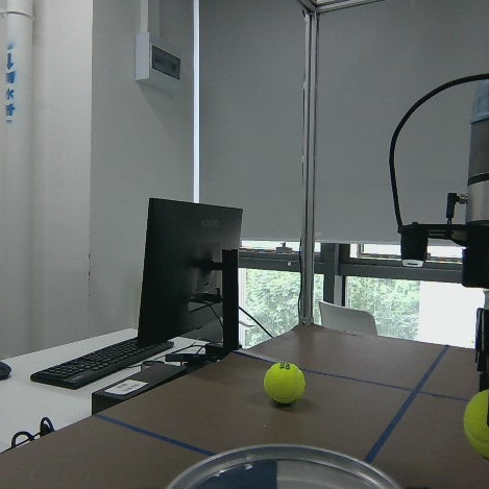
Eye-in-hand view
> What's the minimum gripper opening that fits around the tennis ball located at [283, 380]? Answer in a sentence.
The true width of the tennis ball located at [283, 380] is 6.7 cm.
